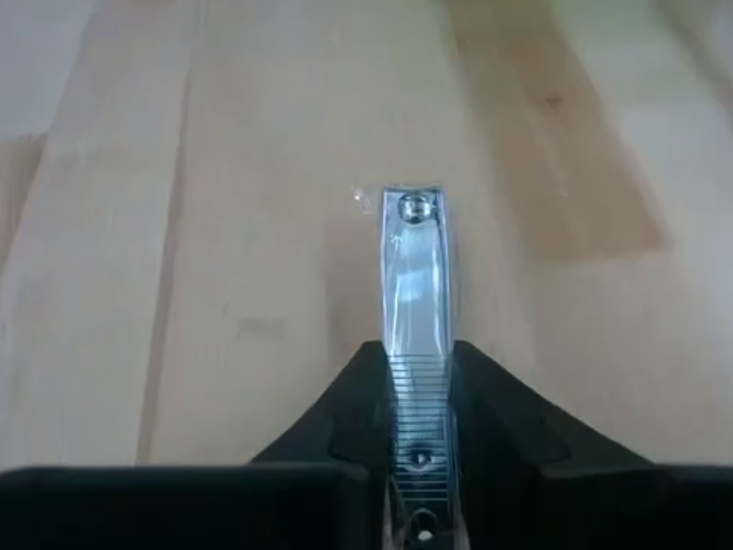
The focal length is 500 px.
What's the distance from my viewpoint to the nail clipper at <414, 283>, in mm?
The nail clipper at <414, 283> sits about 108 millimetres away.
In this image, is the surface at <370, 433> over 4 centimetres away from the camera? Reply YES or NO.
YES
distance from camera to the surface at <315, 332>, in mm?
Estimated at 120 millimetres.
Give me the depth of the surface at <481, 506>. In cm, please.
The surface at <481, 506> sits about 7.6 centimetres away.
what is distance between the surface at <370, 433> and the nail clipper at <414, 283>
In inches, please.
My estimate is 1.9 inches.
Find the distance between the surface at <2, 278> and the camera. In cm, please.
That's 13.5 centimetres.
